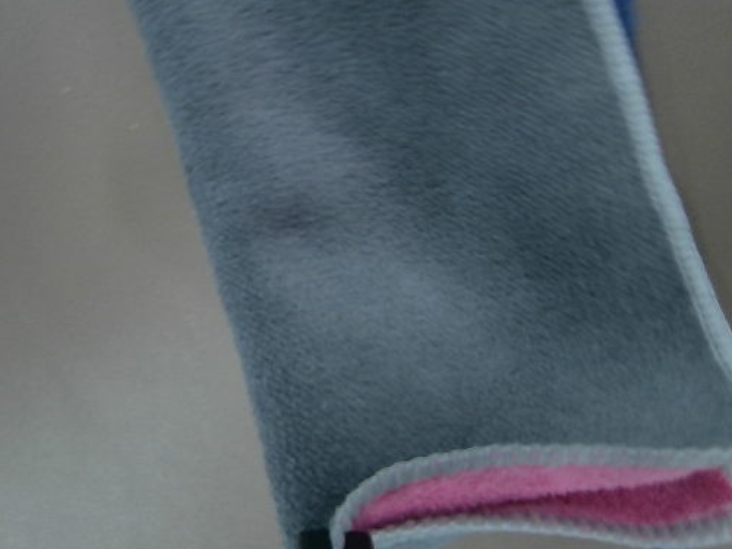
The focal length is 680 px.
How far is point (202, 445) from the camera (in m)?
0.252
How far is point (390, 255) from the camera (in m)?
0.205
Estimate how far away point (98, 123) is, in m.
0.240
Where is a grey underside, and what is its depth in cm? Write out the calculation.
Location: (450, 275)
Edges: (201, 218), (614, 92)
Size in the image = √((614 − 201)² + (218 − 92)²) = 432 px
True size ≈ 12.6 cm
Depth = focal length × true size / size in the image = 680 × 12.6 / 432 = 19.8 cm
